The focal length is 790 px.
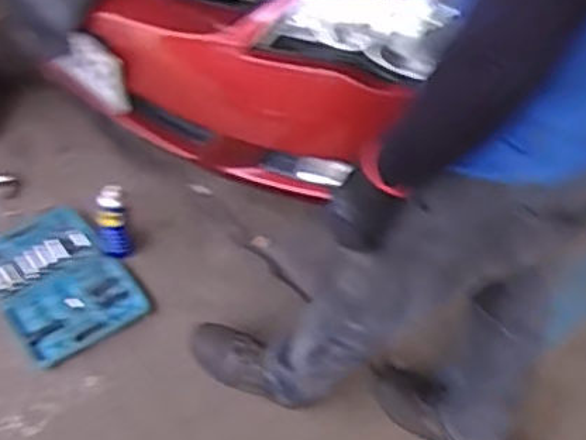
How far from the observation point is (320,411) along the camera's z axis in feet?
5.273

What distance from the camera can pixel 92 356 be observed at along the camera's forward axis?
170.4 centimetres

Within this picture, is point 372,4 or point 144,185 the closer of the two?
point 372,4

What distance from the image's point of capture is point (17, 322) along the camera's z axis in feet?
5.793

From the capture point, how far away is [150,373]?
5.389 feet

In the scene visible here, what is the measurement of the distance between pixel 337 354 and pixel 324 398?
14.40 inches

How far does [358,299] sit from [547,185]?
36.5 centimetres

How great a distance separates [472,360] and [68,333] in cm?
87.5

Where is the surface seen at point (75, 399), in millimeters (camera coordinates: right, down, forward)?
(-461, 379, 1636)

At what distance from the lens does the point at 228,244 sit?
195.3 centimetres

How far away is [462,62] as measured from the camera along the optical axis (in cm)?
83.1

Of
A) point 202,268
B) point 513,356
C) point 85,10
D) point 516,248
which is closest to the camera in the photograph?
point 516,248

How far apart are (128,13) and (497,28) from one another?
104.4 centimetres

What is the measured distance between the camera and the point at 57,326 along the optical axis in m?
1.762

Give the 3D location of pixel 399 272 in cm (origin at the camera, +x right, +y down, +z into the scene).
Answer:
(13.9, 7.0, 104.4)

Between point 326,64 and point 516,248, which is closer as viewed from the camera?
point 516,248

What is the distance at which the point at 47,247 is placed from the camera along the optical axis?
1910 mm

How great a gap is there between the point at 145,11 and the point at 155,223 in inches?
20.86

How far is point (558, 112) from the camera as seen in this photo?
0.803m

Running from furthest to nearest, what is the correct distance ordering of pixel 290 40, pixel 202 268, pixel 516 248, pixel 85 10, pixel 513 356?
pixel 202 268, pixel 85 10, pixel 290 40, pixel 513 356, pixel 516 248

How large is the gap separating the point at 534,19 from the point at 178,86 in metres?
1.109

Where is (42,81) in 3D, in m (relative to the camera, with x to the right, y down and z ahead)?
(-0.645, -0.356, 2.056)

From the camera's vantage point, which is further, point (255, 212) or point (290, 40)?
point (255, 212)
